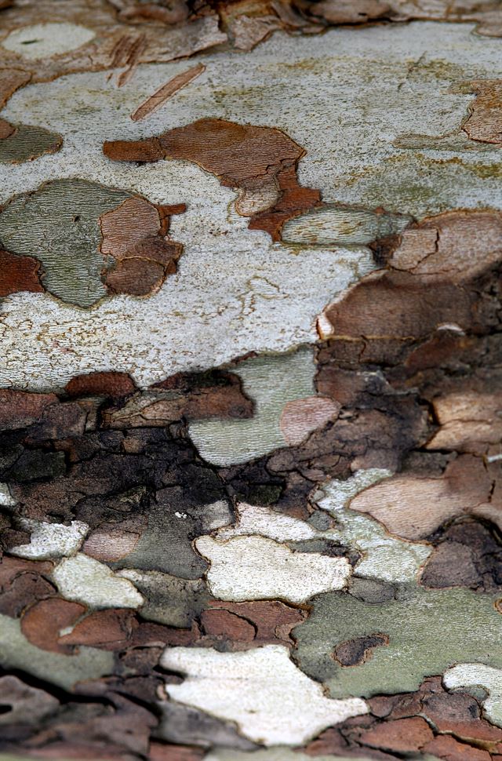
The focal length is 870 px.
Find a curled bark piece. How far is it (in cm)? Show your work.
Position in the image: (167, 92)
Edge pixels: (132, 118), (203, 64)
Apparent size = √((203 - 132)² + (118 - 64)²) = 89 px
Physical size ≈ 3.8 cm
Distance from the camera = focal length · physical size / apparent size = 870 · 3.8 / 89 = 37.1 cm
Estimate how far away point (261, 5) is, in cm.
37.8
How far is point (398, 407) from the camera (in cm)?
33.4
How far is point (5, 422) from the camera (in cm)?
35.4
